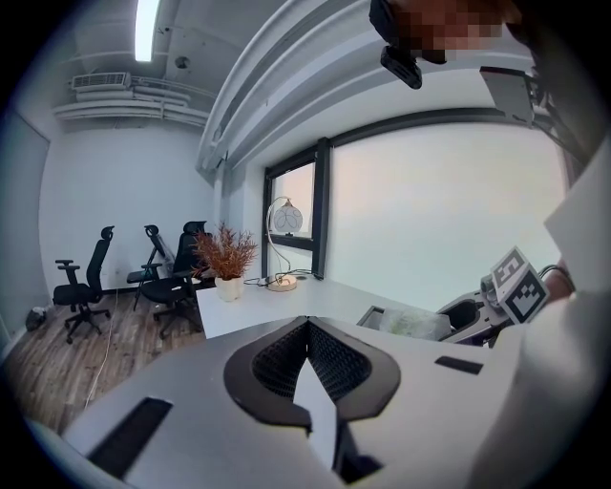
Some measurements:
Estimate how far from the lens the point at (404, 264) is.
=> Approx. 0.796 m.
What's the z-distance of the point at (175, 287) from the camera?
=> Approx. 1.081 m.
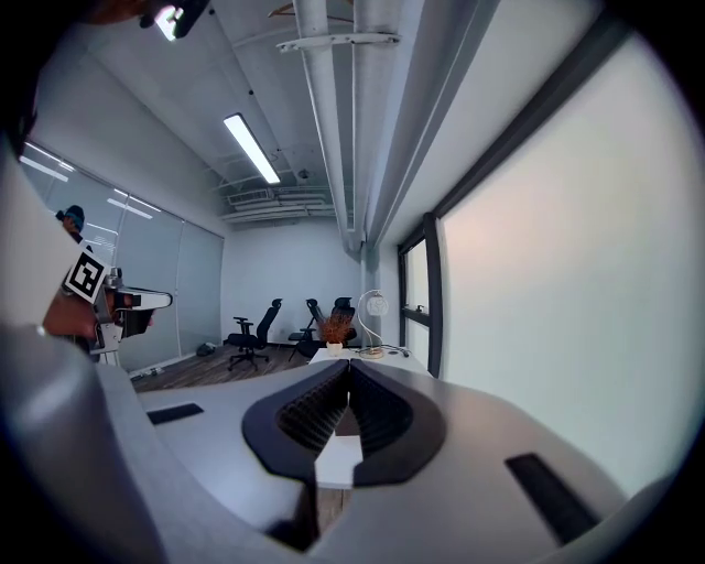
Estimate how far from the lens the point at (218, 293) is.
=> Approx. 2.991 m.
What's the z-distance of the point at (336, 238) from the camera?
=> Approx. 3.344 m.
